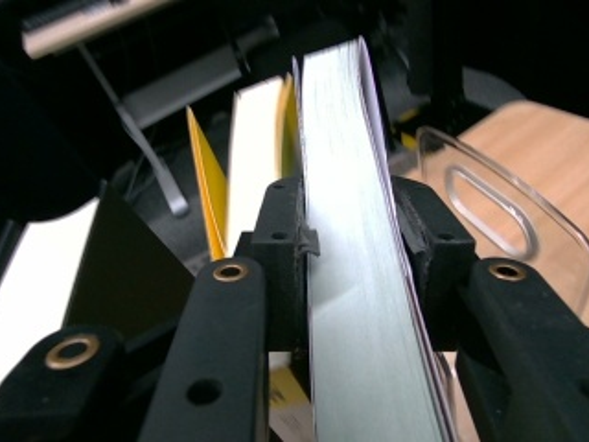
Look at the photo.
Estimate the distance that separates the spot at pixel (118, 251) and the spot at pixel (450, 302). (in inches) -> They're about 5.7 in apart.
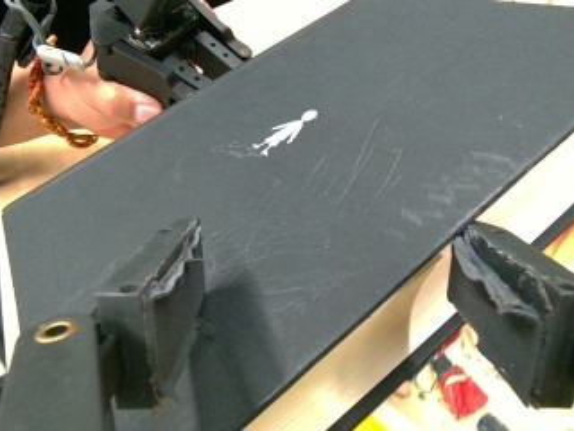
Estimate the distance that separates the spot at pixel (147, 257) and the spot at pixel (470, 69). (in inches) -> They're about 5.7 in apart.
